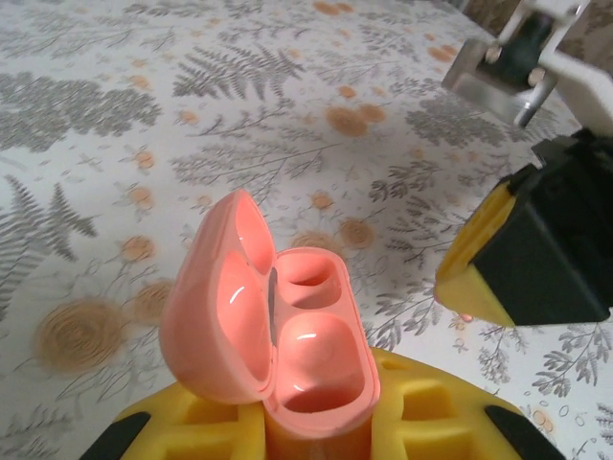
### How far do you reckon the spot at pixel 104,223 is from the spot at pixel 28,342, in cm? Tell me briefly.
Somewhere around 7.9 cm.

### please estimate depth for the spot at pixel 585,25
Report lengths in cm. Tell me briefly.
Roughly 62.5 cm.

### Would you say the spot at pixel 67,145 is behind the spot at pixel 345,168, depth-wise, from the camera's view?
nope

### What depth would a depth sensor at the camera report for the spot at pixel 104,223, in cm? Tell me briefly.
I'd say 23.2 cm.

### Tell me the distance between the spot at pixel 67,145 and the spot at pixel 358,48. Report lengths in cm. Tell me briefly.
approx 37.5 cm

### Which lies at the greater depth: the spot at pixel 28,342 or the spot at pixel 358,48? Tell me briefly.
That's the spot at pixel 358,48.

### please estimate depth for the spot at pixel 366,195
Report lengths in cm. Tell me briefly.
Around 31.8 cm.

